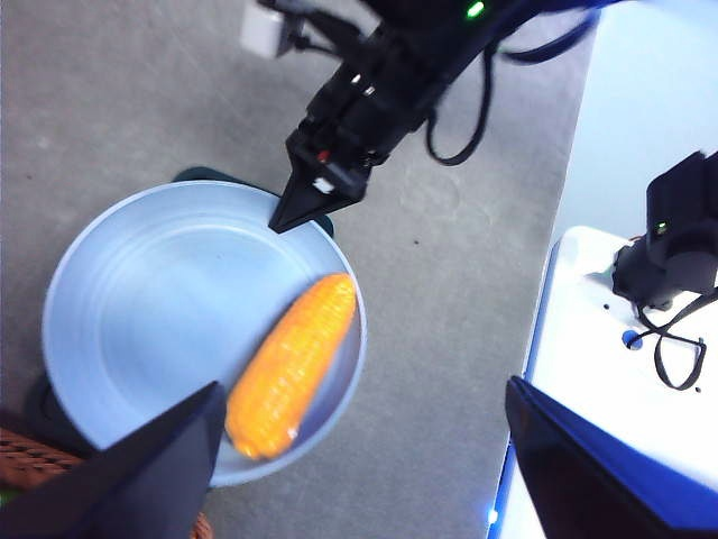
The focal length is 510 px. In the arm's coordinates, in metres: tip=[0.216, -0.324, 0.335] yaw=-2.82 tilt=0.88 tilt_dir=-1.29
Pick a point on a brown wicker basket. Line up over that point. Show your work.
Brown wicker basket: pixel (30, 463)
Spot straight below the gripper: (350, 512)
Gap right in the image: about -0.207 m
Gap up in the image: about 0.021 m
Image right, in the arm's axes = (cos(yaw), sin(yaw)) = (cos(-2.82), sin(-2.82)) = (-0.949, -0.316)
Image up, in the arm's axes = (-sin(yaw), cos(yaw)) = (0.316, -0.949)
Move = gap right * image right + gap up * image up = -0.207 * (-0.949, -0.316) + 0.021 * (0.316, -0.949) = (0.203, 0.045) m
New position = tip + move = (0.216, -0.324) + (0.203, 0.045) = (0.419, -0.279) m
Length of the move = sqrt(0.203^2 + 0.045^2) = 0.208 m
Lined up before the move (within 0.02 m)? 0.208 >= 0.02, so no
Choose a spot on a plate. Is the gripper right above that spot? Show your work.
Plate: pixel (168, 292)
Spot straight below the gripper: (350, 512)
Gap right in the image: about -0.135 m
Gap up in the image: about 0.136 m
Image right, in the arm's axes = (cos(yaw), sin(yaw)) = (cos(-2.82), sin(-2.82)) = (-0.949, -0.316)
Image up, in the arm's axes = (-sin(yaw), cos(yaw)) = (0.316, -0.949)
Move = gap right * image right + gap up * image up = -0.135 * (-0.949, -0.316) + 0.136 * (0.316, -0.949) = (0.171, -0.086) m
New position = tip + move = (0.216, -0.324) + (0.171, -0.086) = (0.387, -0.410) m
Length of the move = sqrt(0.171^2 + (-0.086)^2) = 0.191 m
Lined up (within 0.02 m)? 0.191 >= 0.02, so no
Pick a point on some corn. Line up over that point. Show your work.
Corn: pixel (270, 399)
Spot straight below the gripper: (350, 512)
Gap right in the image: about -0.054 m
Gap up in the image: about 0.058 m
Image right, in the arm's axes = (cos(yaw), sin(yaw)) = (cos(-2.82), sin(-2.82)) = (-0.949, -0.316)
Image up, in the arm's axes = (-sin(yaw), cos(yaw)) = (0.316, -0.949)
Move = gap right * image right + gap up * image up = -0.054 * (-0.949, -0.316) + 0.058 * (0.316, -0.949) = (0.070, -0.038) m
New position = tip + move = (0.216, -0.324) + (0.070, -0.038) = (0.286, -0.362) m
Length of the move = sqrt(0.070^2 + (-0.038)^2) = 0.080 m
Lined up before the move (within 0.02 m)? 0.080 >= 0.02, so no
